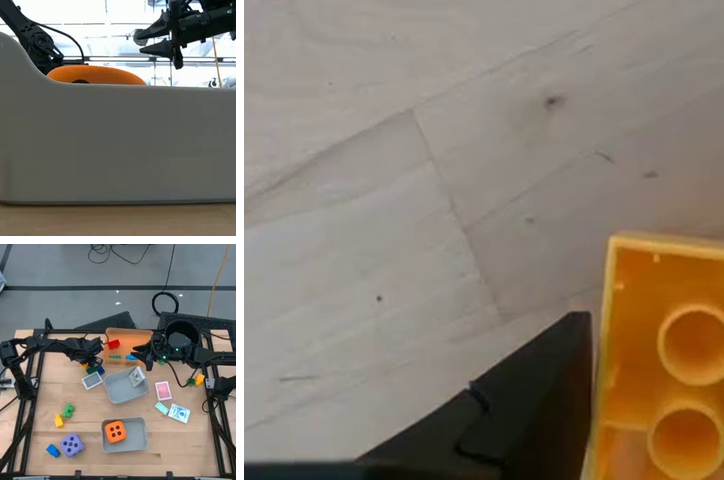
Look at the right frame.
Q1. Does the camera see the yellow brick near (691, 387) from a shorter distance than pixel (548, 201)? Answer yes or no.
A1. yes

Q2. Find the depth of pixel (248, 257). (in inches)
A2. 5.4 inches

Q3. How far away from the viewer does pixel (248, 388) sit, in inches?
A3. 5.5 inches

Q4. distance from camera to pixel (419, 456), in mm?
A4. 62 millimeters

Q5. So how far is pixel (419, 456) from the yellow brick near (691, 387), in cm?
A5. 4.5 centimeters

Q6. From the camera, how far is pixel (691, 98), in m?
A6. 0.105 meters

